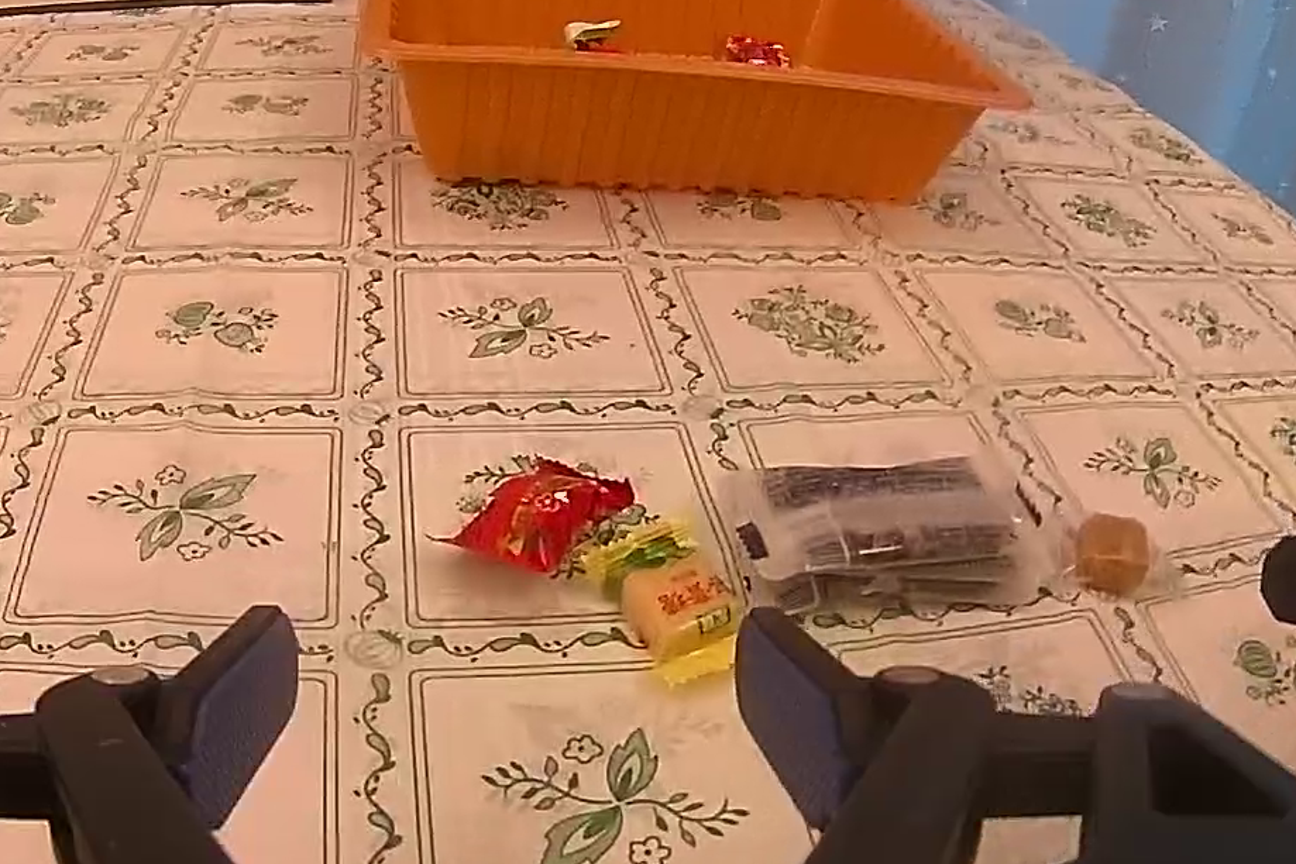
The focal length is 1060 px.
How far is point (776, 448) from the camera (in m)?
0.312
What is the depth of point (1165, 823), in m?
0.064
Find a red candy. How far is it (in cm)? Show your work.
Location: (535, 513)
Edges: (510, 477), (572, 549)
Size in pixels = sqrt((572 - 510)**2 + (549 - 477)**2) = 95 px
Physical size ~ 2.5 cm
Distance = focal length * physical size / size in pixels = 1060 * 2.5 / 95 = 27.9 cm
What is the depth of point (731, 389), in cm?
33.5
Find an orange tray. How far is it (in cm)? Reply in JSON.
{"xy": [880, 93], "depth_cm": 38.3}
